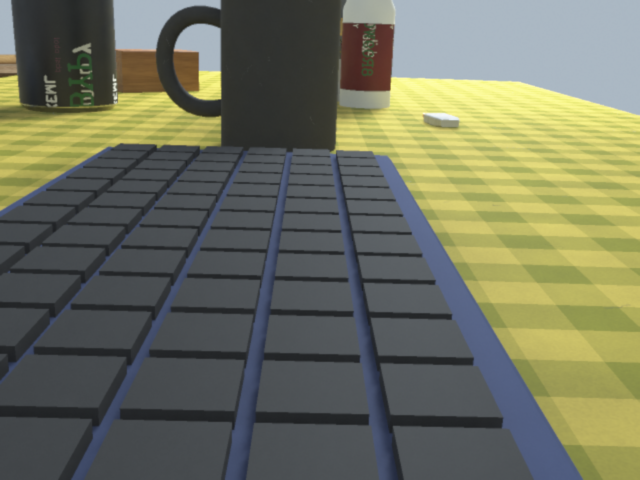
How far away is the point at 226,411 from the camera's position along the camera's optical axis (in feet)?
0.329

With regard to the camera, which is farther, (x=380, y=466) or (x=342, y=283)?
(x=342, y=283)

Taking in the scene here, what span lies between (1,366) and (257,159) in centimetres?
18.4

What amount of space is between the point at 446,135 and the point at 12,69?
1.665 m

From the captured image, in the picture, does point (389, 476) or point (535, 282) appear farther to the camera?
point (535, 282)

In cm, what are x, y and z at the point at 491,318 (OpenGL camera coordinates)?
(4.3, -2.0, -18.0)

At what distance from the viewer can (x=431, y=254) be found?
0.184 metres

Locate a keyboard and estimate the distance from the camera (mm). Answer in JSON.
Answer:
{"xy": [222, 338], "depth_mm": 123}

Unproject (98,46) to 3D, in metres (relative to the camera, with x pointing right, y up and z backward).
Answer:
(-0.167, 0.146, -0.538)

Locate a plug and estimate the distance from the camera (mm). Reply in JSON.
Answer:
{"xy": [441, 120], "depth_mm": 528}

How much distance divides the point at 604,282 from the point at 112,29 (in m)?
0.456

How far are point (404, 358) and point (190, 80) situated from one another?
2.171 ft

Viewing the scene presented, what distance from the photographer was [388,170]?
0.953ft

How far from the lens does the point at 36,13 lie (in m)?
0.516

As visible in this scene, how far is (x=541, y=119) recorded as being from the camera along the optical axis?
60.6 cm

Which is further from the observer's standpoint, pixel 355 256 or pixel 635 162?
pixel 635 162

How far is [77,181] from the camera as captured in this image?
0.238 m

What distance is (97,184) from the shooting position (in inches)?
9.23

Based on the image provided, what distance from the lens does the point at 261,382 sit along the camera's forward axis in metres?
0.109
